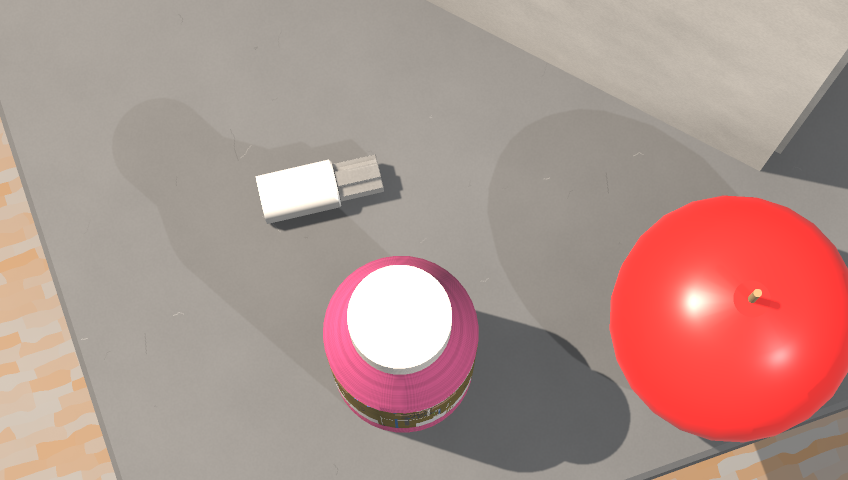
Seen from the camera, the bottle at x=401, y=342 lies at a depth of 55.1 cm.
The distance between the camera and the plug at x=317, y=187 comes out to 64.3 cm.
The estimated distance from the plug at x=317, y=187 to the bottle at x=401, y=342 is 10.7 cm.
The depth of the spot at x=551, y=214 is 65.5 cm.
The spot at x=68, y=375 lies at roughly 154.1 cm from the camera.
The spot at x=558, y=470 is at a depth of 63.8 cm.
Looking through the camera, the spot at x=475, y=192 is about 65.7 cm away.
